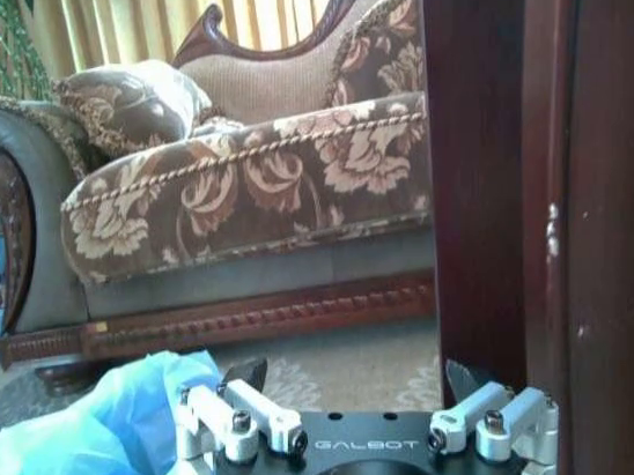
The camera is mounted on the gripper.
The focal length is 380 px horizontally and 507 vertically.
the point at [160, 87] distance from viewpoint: 119 cm
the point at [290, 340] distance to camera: 113 cm
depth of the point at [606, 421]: 19 cm
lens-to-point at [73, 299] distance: 103 cm
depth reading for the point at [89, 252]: 91 cm
